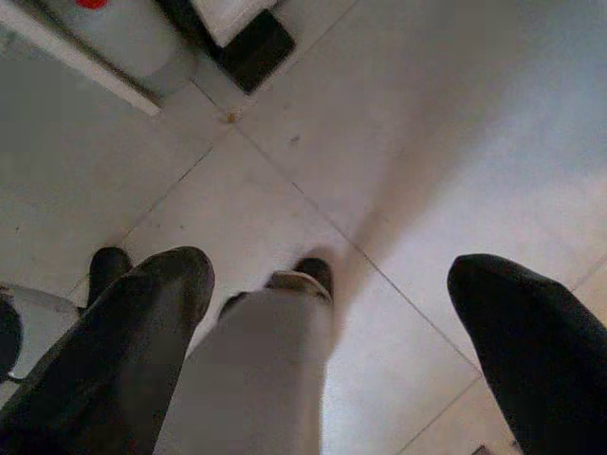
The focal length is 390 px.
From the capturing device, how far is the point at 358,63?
22.61 inches

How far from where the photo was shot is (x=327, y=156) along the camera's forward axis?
1.941ft

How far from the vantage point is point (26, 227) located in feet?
2.101

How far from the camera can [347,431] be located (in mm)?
615

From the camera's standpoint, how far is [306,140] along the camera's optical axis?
0.592 meters

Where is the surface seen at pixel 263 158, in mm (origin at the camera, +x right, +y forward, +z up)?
(-62, 603, 101)

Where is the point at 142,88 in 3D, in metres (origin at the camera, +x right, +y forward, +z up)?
(-0.239, 0.574, 0.202)

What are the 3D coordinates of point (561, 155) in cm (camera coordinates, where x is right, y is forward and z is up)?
(38.9, 57.7, 10.2)

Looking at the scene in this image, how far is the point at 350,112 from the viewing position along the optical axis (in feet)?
1.907

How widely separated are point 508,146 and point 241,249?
44.1 cm

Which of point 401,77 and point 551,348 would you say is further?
point 401,77

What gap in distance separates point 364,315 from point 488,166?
29.5 cm

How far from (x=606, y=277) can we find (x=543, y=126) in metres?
0.248

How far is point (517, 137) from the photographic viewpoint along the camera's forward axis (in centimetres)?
57.9

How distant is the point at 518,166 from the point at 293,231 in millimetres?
356

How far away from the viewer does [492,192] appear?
0.581 m

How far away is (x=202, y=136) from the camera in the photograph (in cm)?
60.8

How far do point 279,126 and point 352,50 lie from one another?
0.514ft

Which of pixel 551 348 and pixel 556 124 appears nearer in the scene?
pixel 551 348

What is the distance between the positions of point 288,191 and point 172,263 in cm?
52.3
